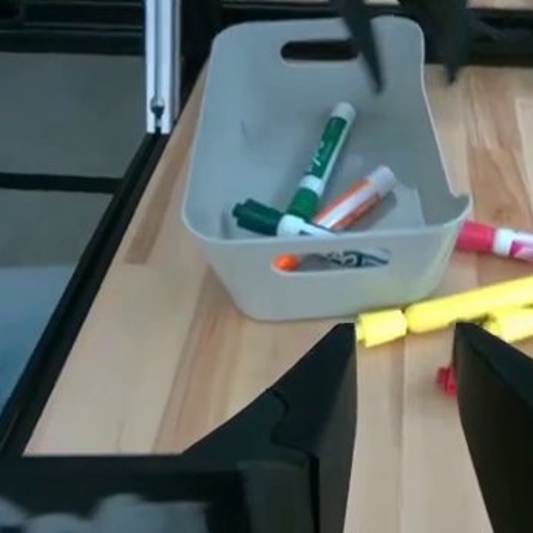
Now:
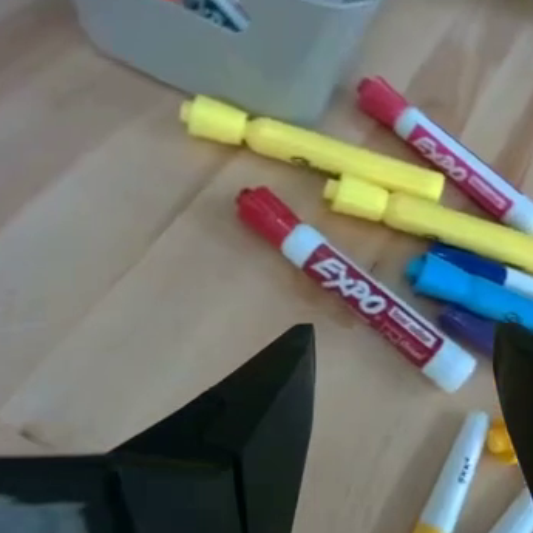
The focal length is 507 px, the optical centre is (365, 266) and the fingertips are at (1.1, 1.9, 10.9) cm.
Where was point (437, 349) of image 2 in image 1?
out of view
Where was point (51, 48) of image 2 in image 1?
[232, 335]
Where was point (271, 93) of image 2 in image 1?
[408, 285]
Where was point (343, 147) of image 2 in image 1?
[480, 293]
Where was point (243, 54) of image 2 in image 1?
[389, 275]
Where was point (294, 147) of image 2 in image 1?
[447, 315]
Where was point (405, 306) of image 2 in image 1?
out of view
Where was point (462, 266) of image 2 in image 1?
out of view
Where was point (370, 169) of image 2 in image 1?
[507, 299]
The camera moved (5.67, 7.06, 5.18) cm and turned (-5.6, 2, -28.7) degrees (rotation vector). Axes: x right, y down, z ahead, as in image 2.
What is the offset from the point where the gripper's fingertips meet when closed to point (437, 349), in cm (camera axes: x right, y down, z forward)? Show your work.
Same point in image 1: out of view, so can't triangulate
Estimated depth ≈ 20.3 cm
Right of the camera = (x − centre x) × depth ÷ focal length = (437 − 365) × 20.3 ÷ 507 = 2.9 cm
Down from the camera = (y − centre y) × depth ÷ focal length = (349 − 266) × 20.3 ÷ 507 = 3.3 cm
Offset = (right, down, depth) − fingertips = (2.9, 3.3, 20.3) − (1.1, 1.9, 10.9) = (1.8, 1.4, 9.4) cm
Would the fingertips close on that exact spot? no
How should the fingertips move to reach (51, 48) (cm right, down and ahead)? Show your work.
Same point in image 1: (232, 335)
Lens distortion: small
Corrected for the turn = (232, 335) rotated by (5.6, -2, 28.7) degrees = (209, 210)
Shift in y = 210 − 48 = 162 px
Pixels from centre = 210 − 266 = -56 px
Depth = (focal length × move down − pixels from centre × move ahead) ÷ shift = (507 × 7.06 − (-56) × 5.18) ÷ 162 = (3579.42 − (-290.08)) ÷ 162 = 3869.5 ÷ 162 = 23.9 cm
Right of the camera ≈ -15.0 cm
Down from the camera ≈ -10.4 cm
Offset = (right, down, depth) − fingertips = (-15.0, -10.4, 23.9) − (1.1, 1.9, 10.9) = (-16.1, -12.3, 13.0) cm
Would the fingertips close on that exact spot? no
